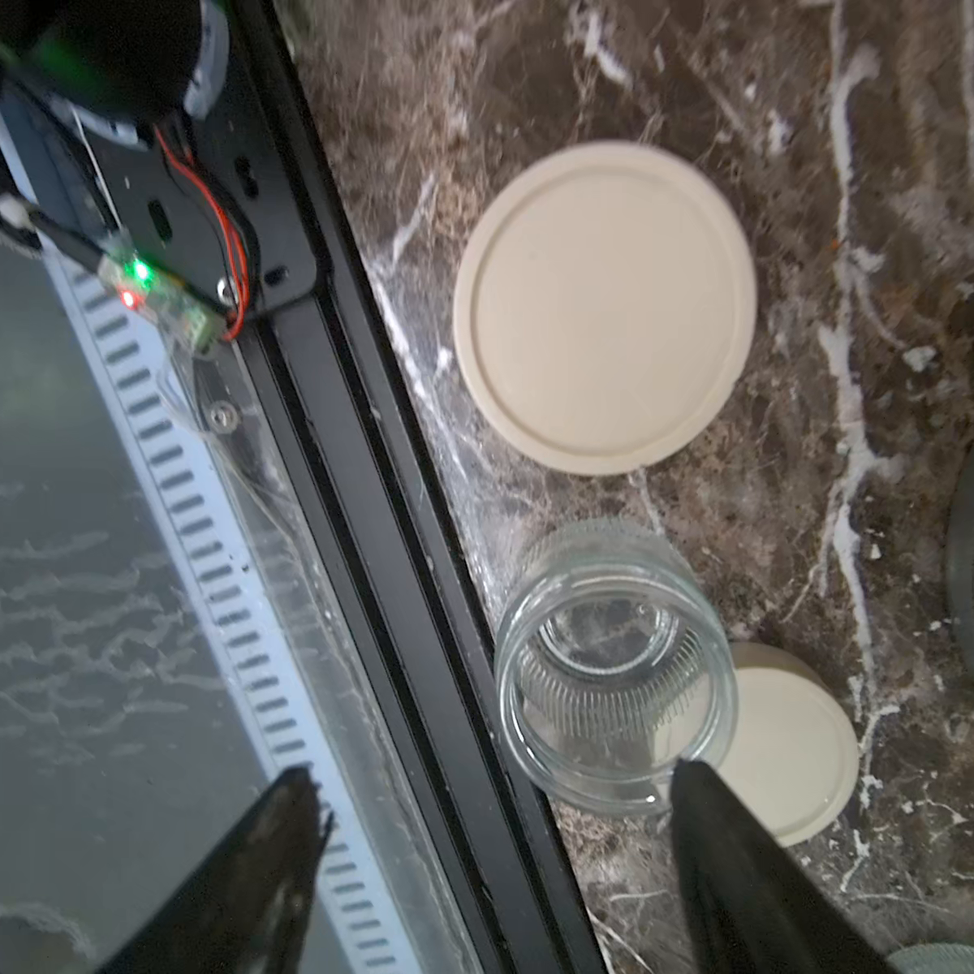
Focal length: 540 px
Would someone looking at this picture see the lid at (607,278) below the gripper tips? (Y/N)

N.

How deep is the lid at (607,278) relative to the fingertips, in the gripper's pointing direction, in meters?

0.087

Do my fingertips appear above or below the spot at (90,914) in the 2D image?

Above.

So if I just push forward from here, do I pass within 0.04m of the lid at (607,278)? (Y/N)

N.

